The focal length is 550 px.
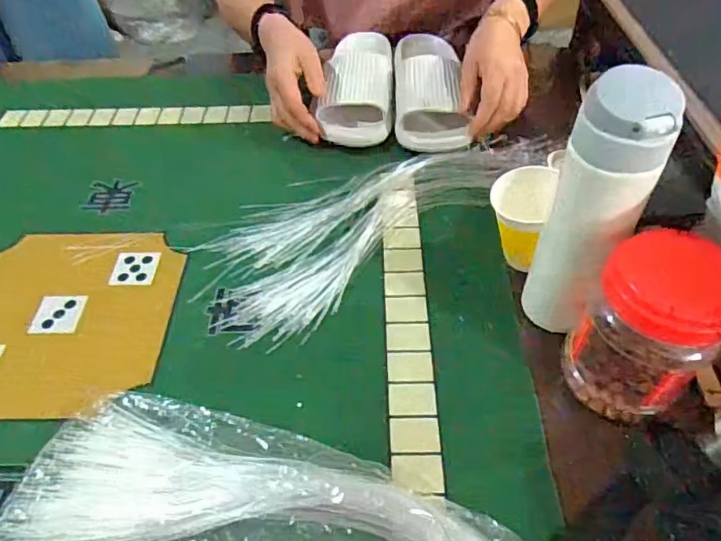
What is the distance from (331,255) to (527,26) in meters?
0.375

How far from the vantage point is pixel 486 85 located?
628 millimetres

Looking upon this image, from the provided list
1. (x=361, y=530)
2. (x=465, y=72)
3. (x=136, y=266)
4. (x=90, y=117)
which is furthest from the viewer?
(x=90, y=117)

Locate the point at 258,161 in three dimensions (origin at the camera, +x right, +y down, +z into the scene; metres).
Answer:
(-0.125, -0.133, 0.670)

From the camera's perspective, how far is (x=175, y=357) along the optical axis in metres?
0.488

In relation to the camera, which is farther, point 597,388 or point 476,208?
point 476,208

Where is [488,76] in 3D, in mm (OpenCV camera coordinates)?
(145, -220, 624)

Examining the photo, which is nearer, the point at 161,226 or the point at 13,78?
the point at 161,226

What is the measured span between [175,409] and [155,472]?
0.055m

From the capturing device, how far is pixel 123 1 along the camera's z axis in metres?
2.008

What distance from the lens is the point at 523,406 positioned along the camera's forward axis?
0.449 metres

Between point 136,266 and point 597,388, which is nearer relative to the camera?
point 597,388

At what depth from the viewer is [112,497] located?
395 millimetres

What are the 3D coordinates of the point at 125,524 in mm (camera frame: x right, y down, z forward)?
(-164, 177, 383)

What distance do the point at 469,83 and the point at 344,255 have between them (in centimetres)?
27.0

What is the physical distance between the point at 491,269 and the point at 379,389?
0.171m

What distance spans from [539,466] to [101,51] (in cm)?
119.0

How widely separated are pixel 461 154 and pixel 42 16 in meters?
0.895

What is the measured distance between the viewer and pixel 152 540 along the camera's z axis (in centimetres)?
37.8

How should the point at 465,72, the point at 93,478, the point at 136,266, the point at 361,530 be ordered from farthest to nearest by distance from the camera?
1. the point at 465,72
2. the point at 136,266
3. the point at 93,478
4. the point at 361,530

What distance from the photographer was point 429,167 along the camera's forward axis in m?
0.637

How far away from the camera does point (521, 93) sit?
638mm

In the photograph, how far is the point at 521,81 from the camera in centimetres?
63.4
